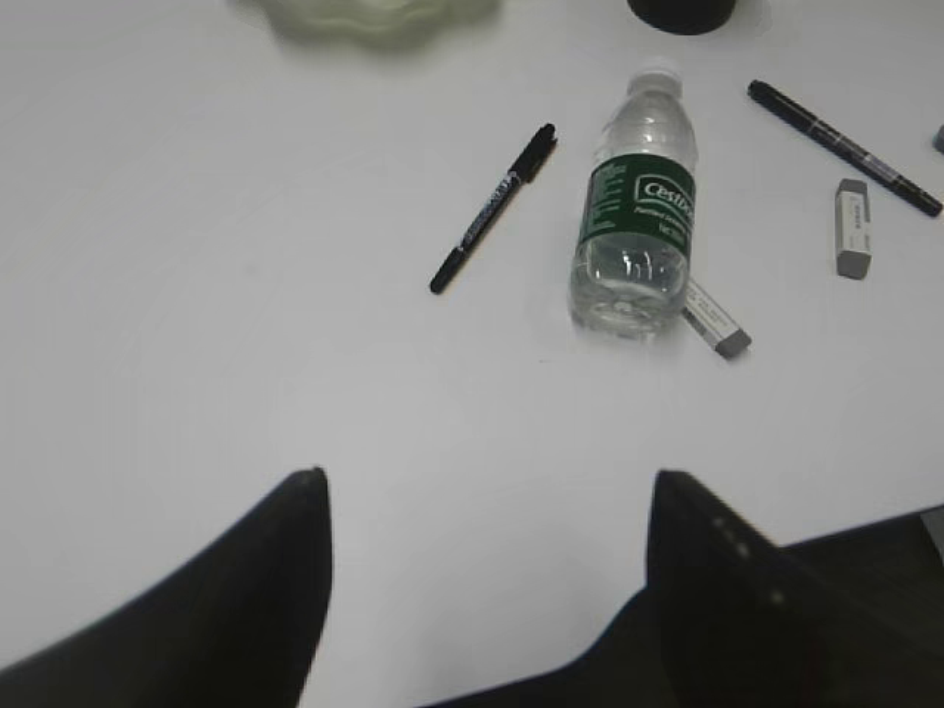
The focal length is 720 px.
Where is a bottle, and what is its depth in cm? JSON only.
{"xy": [634, 247], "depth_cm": 35.9}
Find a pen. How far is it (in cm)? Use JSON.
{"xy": [525, 168], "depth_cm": 44.2}
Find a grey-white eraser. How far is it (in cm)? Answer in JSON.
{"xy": [853, 220], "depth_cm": 42.7}
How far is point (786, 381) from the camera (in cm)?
38.5
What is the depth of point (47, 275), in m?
0.41
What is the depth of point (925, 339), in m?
0.40
